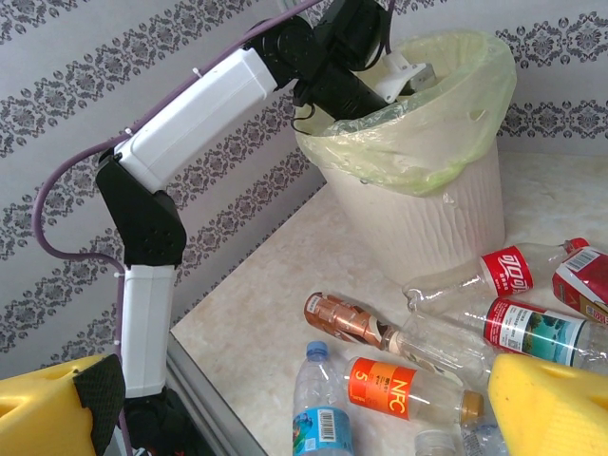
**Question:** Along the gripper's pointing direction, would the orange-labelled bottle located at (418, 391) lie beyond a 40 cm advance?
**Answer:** no

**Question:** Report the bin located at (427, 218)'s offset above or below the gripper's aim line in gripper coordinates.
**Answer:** 12.2 cm down

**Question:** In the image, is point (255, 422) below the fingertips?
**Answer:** yes

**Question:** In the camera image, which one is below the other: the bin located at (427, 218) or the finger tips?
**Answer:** the finger tips

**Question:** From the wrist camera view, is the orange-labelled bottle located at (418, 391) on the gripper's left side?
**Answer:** no

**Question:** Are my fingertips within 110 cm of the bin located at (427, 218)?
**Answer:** yes

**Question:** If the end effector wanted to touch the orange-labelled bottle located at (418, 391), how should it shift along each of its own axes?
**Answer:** 13.0 cm to the right / 27.5 cm down / 23.2 cm forward

